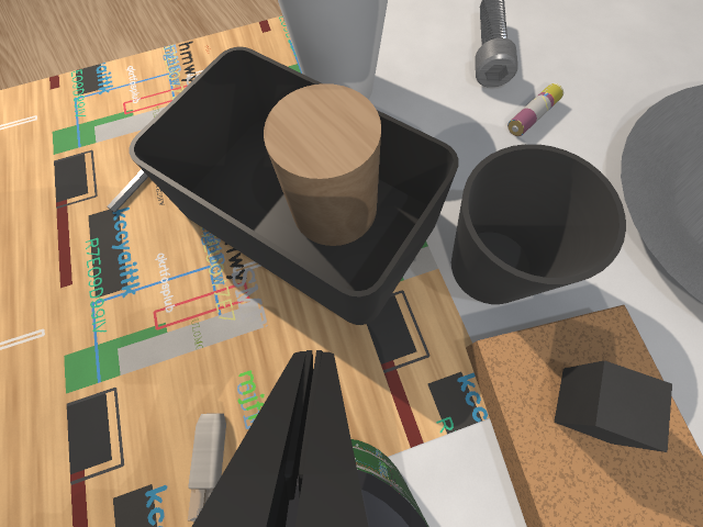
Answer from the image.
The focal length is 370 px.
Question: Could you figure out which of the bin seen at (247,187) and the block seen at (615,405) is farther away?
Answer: I'd go with the bin.

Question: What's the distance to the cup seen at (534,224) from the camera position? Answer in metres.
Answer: Approximately 0.230 metres.

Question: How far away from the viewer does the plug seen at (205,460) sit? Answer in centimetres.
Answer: Roughly 20.3 centimetres.

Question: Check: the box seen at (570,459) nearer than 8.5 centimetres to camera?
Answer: No

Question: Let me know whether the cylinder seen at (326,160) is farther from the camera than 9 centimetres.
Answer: Yes

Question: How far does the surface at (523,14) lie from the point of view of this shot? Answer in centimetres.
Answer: 33.4 centimetres.

